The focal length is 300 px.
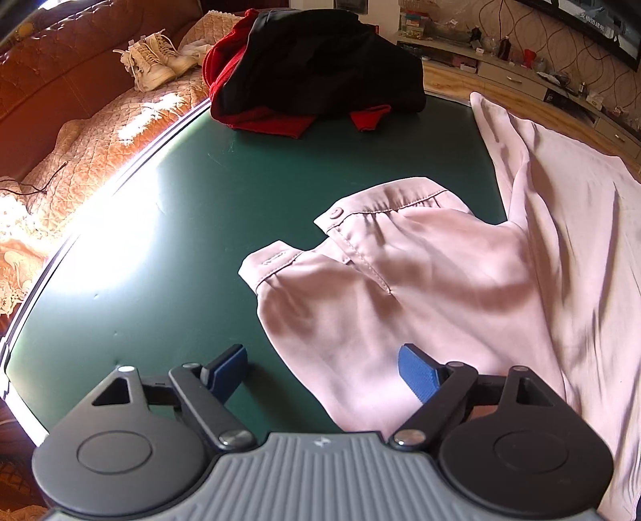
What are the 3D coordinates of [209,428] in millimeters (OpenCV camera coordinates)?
(-28, 37, 63)

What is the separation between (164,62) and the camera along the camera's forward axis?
0.77 m

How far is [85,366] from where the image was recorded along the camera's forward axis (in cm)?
15.7

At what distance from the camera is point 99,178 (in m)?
0.51

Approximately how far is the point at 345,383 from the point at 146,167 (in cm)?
33.1

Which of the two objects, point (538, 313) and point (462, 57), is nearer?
point (538, 313)

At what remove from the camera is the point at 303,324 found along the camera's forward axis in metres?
0.17

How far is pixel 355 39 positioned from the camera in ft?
0.94

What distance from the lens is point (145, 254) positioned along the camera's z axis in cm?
21.5

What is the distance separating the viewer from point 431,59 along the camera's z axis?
1418 millimetres

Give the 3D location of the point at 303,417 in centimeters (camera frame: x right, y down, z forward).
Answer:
(-1.1, 7.4, 14.6)

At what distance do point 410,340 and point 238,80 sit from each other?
1.064 feet

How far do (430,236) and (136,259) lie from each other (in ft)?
0.76

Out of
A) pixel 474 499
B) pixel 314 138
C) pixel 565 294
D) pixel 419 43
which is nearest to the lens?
pixel 474 499

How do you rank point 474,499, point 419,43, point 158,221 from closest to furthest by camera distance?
point 474,499, point 158,221, point 419,43

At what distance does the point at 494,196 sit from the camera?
0.26 m

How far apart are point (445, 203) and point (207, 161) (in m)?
0.25

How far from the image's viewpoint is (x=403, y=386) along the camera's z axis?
13.8 centimetres

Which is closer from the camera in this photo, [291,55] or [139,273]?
[139,273]

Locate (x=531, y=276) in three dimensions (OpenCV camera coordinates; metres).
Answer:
(0.146, -0.001, 0.174)

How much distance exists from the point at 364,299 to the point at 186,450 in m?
0.13

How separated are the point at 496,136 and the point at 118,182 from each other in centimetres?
48.9

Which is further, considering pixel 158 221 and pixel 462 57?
pixel 462 57
